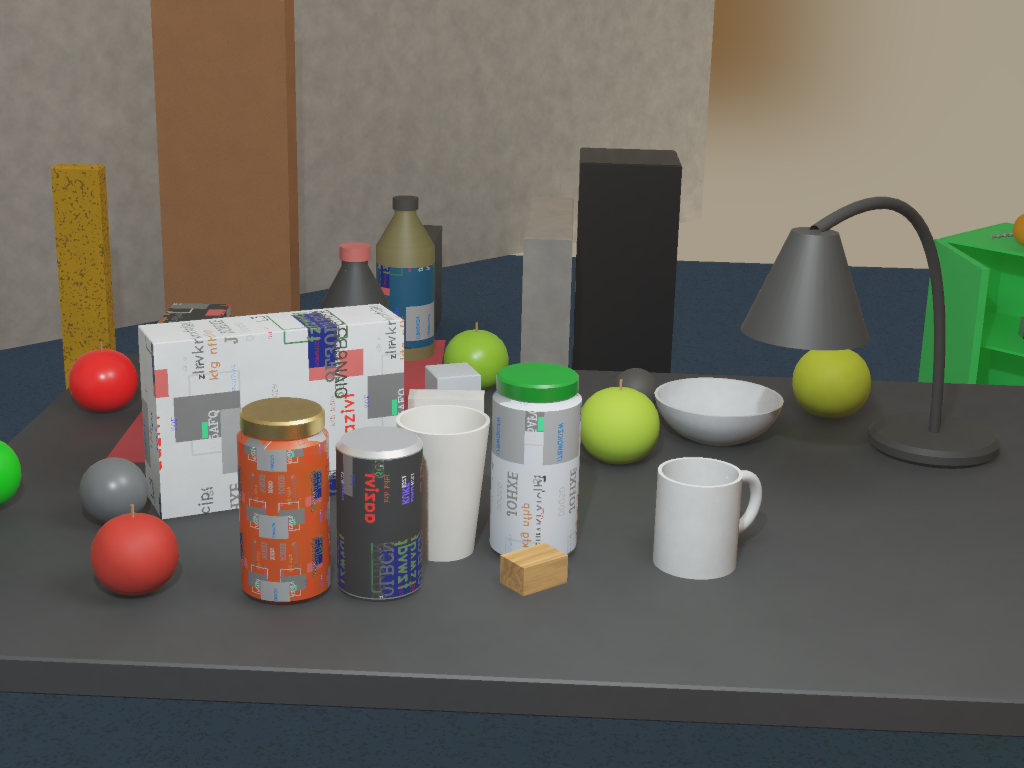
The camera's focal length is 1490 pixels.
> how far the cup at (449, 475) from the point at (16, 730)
About 162.9 centimeters.
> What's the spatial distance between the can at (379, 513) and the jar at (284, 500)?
About 7.1 centimeters.
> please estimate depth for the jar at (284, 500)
About 109.5 centimeters.
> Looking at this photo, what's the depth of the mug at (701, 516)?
About 117.2 centimeters.
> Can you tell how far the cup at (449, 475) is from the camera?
About 117.9 centimeters.
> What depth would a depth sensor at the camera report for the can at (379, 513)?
About 111.0 centimeters.
